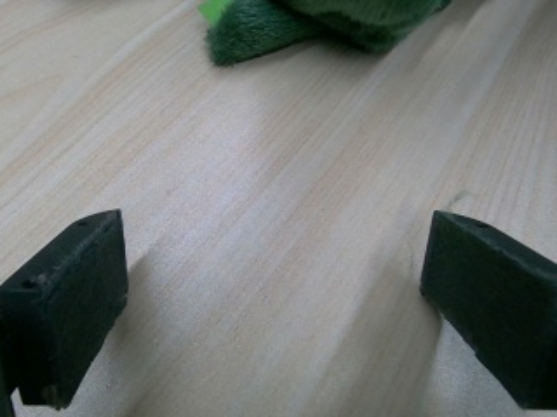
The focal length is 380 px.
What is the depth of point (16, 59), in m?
0.14
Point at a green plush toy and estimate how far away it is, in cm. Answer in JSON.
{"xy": [258, 26], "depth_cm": 13.6}
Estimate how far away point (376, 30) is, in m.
0.14
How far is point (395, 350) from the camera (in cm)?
9.6
